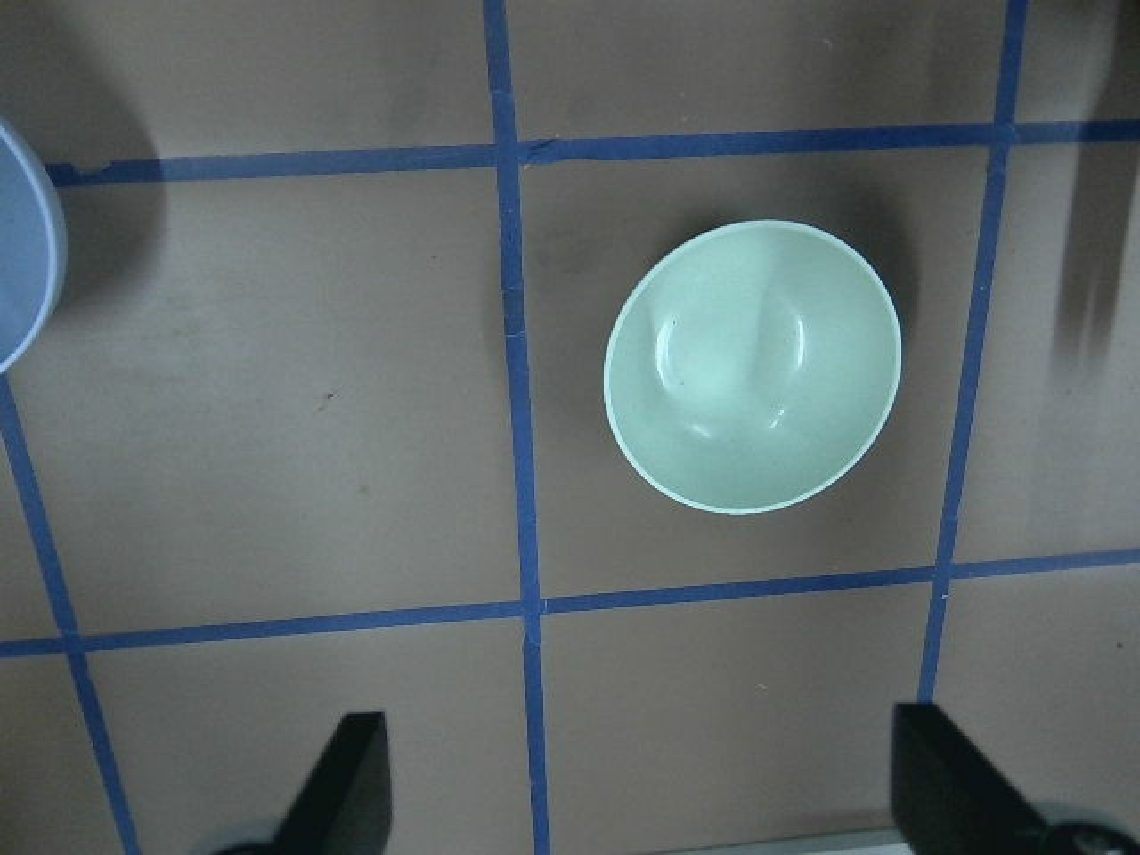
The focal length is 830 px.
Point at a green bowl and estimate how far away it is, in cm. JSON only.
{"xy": [754, 355], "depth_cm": 41.3}
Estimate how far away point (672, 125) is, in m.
0.38
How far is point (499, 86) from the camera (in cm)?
36.7
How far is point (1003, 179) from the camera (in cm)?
40.2
